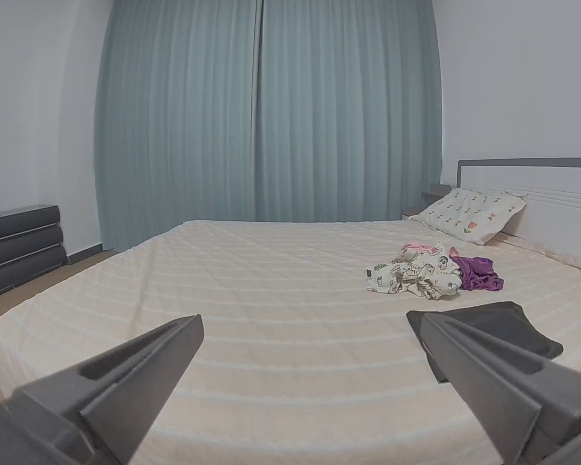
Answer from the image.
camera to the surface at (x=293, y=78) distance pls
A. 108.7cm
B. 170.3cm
B.
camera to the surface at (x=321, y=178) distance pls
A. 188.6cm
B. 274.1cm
A.
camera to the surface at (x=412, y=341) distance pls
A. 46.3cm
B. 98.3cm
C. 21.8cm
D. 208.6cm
A.
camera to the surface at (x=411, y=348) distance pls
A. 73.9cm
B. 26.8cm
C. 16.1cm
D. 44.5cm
D.
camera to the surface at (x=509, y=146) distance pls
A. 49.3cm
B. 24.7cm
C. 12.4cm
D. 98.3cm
D.
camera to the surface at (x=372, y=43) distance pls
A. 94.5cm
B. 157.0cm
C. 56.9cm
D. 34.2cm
B.
